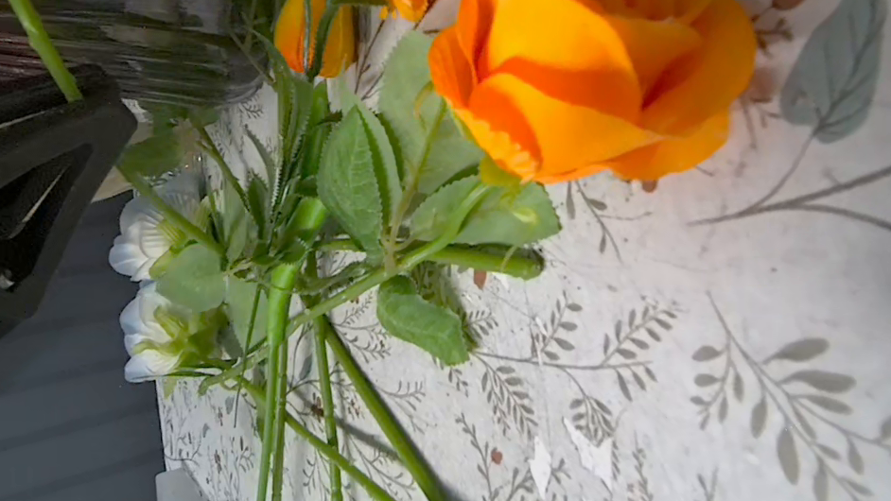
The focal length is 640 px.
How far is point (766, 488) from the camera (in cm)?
14.5
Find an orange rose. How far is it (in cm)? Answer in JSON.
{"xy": [596, 58], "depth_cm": 11.8}
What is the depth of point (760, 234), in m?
0.14
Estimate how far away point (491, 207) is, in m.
0.20
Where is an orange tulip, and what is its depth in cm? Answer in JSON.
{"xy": [300, 18], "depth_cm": 26.2}
